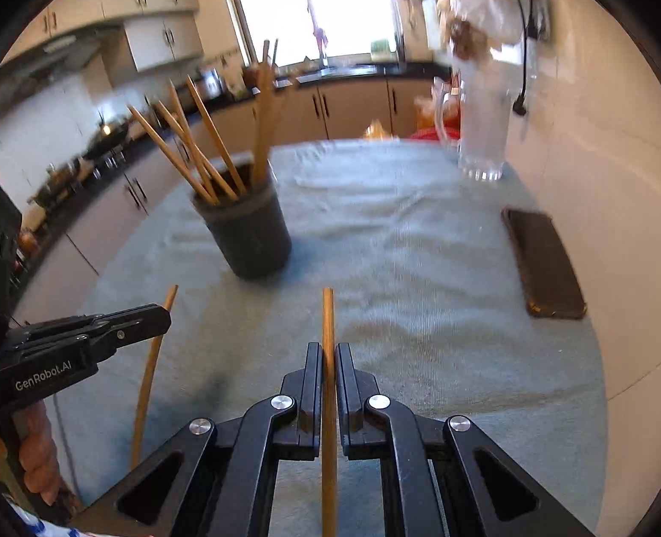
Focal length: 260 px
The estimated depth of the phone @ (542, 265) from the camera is 21.3 cm.
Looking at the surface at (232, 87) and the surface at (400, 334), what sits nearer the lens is the surface at (400, 334).
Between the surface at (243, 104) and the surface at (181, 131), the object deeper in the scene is the surface at (243, 104).
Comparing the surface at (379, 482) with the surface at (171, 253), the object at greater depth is the surface at (171, 253).
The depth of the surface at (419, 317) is 21.2 cm.
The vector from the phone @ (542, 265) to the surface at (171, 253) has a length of 47.8 cm.
